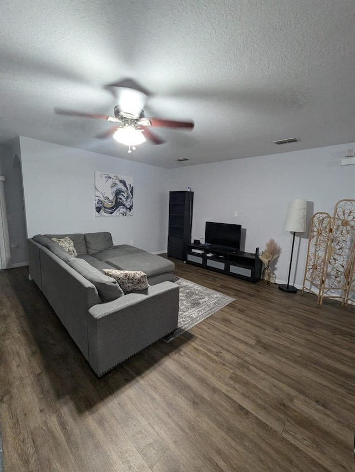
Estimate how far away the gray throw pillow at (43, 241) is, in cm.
314.6
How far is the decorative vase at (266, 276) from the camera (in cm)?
398.0
